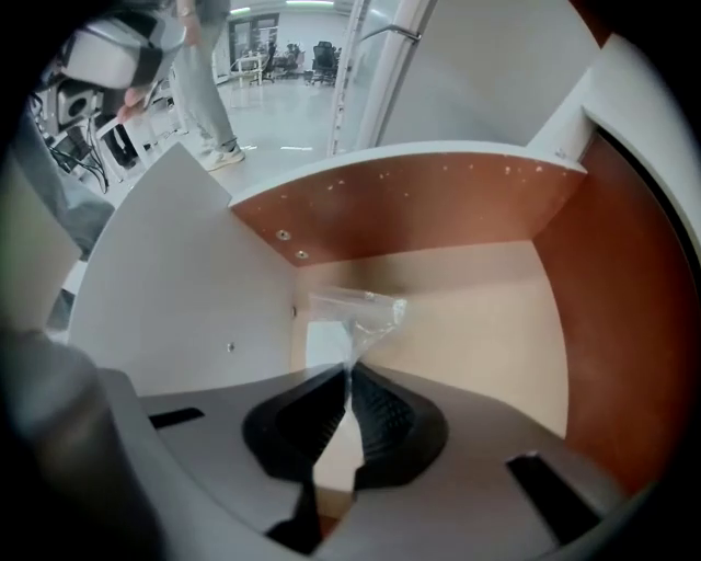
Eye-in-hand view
Question: Which of the two, the spot at x=355, y=172 or the spot at x=306, y=228, is further from the camera?
Answer: The spot at x=306, y=228.

Question: need distance the spot at x=296, y=319 to the spot at x=282, y=146
Answer: 1.751 meters.

Question: How far off is the spot at x=371, y=236 from whoever took this picture?
Answer: 0.135 meters.

